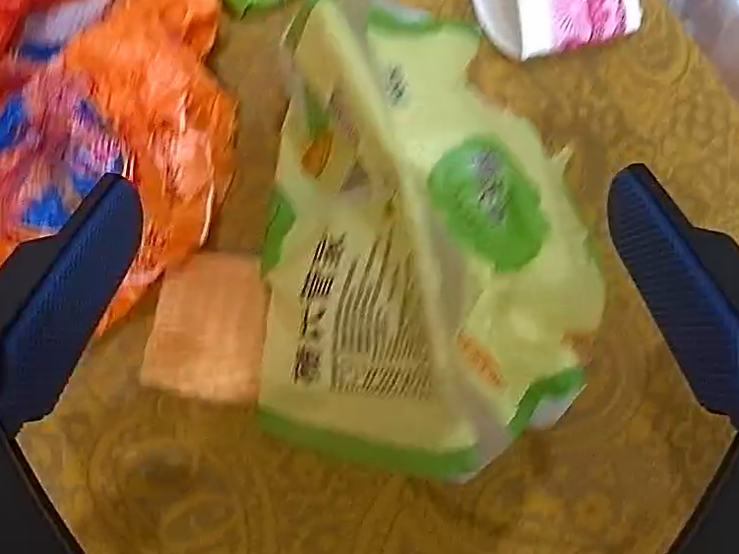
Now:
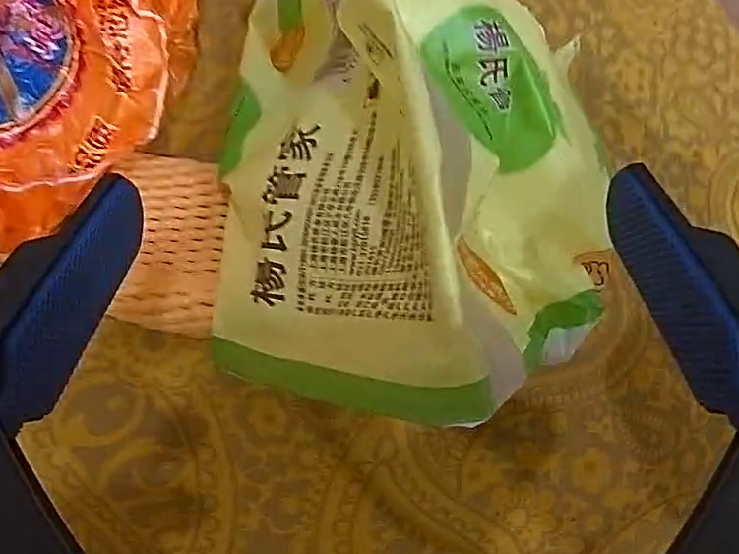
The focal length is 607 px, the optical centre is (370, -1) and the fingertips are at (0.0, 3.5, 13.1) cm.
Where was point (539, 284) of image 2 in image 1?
[529, 364]
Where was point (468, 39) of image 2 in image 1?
[468, 167]
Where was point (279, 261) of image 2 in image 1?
[314, 349]
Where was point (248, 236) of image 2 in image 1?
[288, 328]
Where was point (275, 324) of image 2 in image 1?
[311, 400]
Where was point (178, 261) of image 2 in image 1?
[227, 343]
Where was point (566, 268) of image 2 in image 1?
[553, 348]
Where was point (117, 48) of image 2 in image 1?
[169, 166]
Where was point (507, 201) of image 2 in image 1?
[500, 297]
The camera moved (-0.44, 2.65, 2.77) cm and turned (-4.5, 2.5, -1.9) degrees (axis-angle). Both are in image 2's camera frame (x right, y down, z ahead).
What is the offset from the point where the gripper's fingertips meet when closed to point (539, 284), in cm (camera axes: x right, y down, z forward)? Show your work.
In image 1: (529, 364)
Lens distortion: too large to triangulate
Estimated depth ≈ 12.7 cm
Right of the camera ≈ 4.0 cm
Down from the camera ≈ 6.7 cm
Offset = (right, down, depth) - fingertips = (4.0, 6.7, 12.7) - (0.0, 3.5, 13.1) = (4.0, 3.2, -0.4) cm
Would closing now pinch that exact spot? no
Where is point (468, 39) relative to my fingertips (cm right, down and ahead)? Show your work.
In image 1: (468, 167)
Lens distortion: too large to triangulate
Estimated depth ≈ 14.7 cm
Right of the camera = (x - centre x) * depth / focal length = (468 - 370) * 14.7 / 607 = 2.4 cm
Down from the camera = (y - centre y) * depth / focal length = (39 - (-1)) * 14.7 / 607 = 1.0 cm
Offset = (right, down, depth) - fingertips = (2.4, 1.0, 14.7) - (0.0, 3.5, 13.1) = (2.4, -2.5, 1.6) cm
Would closing now pinch that exact spot? no
